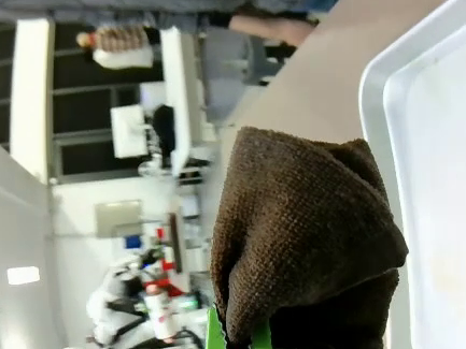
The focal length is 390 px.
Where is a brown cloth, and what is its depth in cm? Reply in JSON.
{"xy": [308, 246], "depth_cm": 11.8}
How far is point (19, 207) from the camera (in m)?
4.298
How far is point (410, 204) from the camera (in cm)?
39.2
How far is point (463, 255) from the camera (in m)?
0.320
